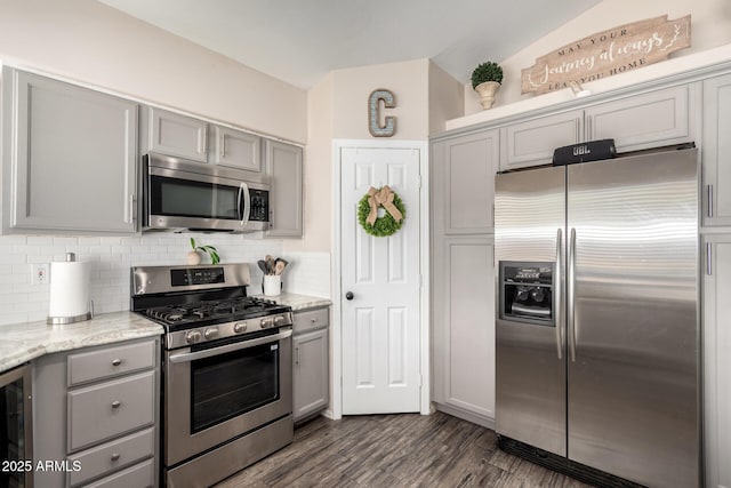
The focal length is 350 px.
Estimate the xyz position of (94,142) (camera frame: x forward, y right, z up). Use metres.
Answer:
(1.98, -1.52, 0.57)

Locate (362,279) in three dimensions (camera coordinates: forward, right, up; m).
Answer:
(2.88, -0.02, -0.29)

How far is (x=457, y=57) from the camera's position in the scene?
2.99 meters

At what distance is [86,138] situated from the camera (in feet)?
6.40

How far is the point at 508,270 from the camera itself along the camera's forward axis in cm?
232

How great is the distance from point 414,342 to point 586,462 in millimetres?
1316

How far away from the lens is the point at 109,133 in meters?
2.04

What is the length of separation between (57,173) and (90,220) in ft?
0.92

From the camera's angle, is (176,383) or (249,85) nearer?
(176,383)

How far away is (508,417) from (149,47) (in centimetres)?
331

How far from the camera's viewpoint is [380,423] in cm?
278

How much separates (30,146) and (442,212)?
2564 millimetres

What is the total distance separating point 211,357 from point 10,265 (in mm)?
1186

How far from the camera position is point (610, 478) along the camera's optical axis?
2.00 m

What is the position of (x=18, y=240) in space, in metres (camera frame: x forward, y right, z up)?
(1.96, -1.93, 0.02)

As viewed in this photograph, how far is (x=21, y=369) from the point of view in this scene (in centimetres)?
144

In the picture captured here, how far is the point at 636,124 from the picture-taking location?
2.04 m

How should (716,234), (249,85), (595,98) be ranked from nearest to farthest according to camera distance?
(716,234), (595,98), (249,85)

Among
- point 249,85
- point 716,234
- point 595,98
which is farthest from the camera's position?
point 249,85

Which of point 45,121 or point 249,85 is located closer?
point 45,121

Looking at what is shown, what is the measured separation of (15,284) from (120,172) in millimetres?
818

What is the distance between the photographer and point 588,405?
203 cm

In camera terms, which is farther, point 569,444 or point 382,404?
point 382,404
